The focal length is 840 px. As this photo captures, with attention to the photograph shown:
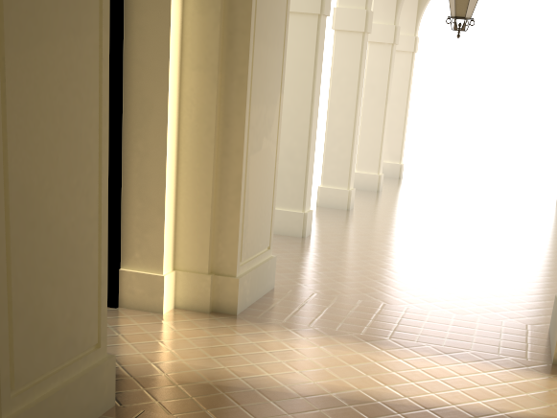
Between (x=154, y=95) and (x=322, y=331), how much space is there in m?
3.00

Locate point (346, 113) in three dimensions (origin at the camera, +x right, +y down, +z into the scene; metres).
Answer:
(1.43, -1.94, 18.06)

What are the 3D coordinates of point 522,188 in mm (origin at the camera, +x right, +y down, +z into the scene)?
(7503, -642, 25961)

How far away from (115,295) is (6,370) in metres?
4.14

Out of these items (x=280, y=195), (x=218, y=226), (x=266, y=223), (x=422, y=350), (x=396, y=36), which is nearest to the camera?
(x=422, y=350)

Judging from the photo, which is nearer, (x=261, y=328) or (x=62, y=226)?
(x=62, y=226)

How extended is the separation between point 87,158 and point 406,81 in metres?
20.1

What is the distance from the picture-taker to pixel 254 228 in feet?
32.7

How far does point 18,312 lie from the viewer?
530 cm

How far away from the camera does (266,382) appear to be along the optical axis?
24.3 ft

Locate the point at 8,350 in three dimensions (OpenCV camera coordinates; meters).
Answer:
(-1.67, 0.87, 5.22)

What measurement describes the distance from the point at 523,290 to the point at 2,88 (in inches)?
345

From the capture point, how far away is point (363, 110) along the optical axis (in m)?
21.8

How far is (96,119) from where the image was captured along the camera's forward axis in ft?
20.0

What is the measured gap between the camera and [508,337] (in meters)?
9.41

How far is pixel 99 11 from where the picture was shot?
6074 millimetres

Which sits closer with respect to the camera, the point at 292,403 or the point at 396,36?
the point at 292,403

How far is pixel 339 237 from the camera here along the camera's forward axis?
1494 centimetres

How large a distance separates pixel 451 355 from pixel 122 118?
422 centimetres

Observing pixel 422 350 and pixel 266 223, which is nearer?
pixel 422 350

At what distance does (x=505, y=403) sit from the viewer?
287 inches

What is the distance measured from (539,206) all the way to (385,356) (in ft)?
48.1

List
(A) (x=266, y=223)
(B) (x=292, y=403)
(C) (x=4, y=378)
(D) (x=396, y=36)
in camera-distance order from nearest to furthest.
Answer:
(C) (x=4, y=378), (B) (x=292, y=403), (A) (x=266, y=223), (D) (x=396, y=36)
